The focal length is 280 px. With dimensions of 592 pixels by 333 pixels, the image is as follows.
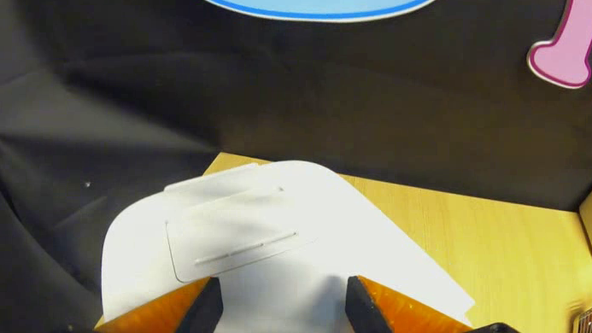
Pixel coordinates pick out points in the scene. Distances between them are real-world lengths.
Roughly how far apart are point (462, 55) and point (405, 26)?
36 mm

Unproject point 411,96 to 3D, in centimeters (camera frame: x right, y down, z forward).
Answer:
(6.6, -4.5, 14.1)

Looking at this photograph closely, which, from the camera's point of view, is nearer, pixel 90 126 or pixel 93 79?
pixel 93 79

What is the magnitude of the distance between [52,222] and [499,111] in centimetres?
59.8

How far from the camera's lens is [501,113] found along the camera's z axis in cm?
13.1

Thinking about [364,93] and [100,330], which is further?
[364,93]

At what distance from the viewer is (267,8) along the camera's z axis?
0.113 meters

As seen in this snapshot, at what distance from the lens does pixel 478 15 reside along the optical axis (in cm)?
9.1

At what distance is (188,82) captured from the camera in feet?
0.522

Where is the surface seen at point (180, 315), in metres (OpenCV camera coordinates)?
(-0.053, 0.080, 0.103)

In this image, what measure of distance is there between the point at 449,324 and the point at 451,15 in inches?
6.33

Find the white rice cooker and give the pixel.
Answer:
(251, 230)

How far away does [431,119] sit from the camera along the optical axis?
0.150 meters

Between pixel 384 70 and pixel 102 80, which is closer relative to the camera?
pixel 384 70

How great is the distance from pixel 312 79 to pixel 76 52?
18.1cm

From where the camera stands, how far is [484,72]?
11.5cm

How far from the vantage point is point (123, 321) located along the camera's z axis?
8.7 centimetres

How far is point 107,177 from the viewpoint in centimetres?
28.1
